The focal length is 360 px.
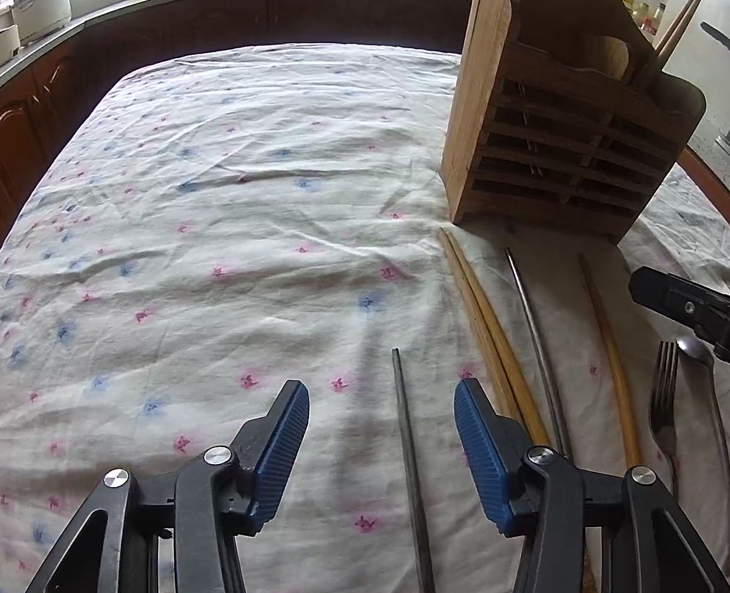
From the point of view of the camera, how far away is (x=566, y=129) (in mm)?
157

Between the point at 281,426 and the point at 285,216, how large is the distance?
5.50 inches

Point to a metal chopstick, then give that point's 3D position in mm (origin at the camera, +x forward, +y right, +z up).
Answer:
[410,473], at (128, 17, -68)

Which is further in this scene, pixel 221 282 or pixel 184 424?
pixel 221 282

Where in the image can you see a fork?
(663, 396)

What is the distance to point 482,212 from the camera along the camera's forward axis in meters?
0.209

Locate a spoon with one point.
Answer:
[697,349]

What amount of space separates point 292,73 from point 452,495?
40.0 cm

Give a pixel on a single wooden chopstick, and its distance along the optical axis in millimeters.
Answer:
(610,355), 164 millimeters

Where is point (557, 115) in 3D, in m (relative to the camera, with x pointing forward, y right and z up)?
(0.149, 0.097, 0.092)

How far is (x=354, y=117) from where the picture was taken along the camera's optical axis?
0.280 m

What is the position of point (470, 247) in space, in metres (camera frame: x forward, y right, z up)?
(0.200, 0.060, 0.028)

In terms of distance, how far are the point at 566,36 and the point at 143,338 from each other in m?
0.289

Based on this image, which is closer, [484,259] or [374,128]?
[484,259]

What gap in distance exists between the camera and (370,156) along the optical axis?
24.5 cm

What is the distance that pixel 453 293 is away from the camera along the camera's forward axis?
0.180 meters

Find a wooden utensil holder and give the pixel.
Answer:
[561, 143]

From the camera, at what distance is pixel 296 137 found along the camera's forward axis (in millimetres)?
254

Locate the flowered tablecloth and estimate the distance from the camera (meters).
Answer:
(218, 215), 0.199 meters

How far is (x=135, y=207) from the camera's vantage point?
20.0 centimetres

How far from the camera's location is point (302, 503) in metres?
0.117

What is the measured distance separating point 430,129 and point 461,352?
0.206 meters

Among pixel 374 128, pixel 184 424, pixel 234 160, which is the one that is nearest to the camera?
pixel 184 424
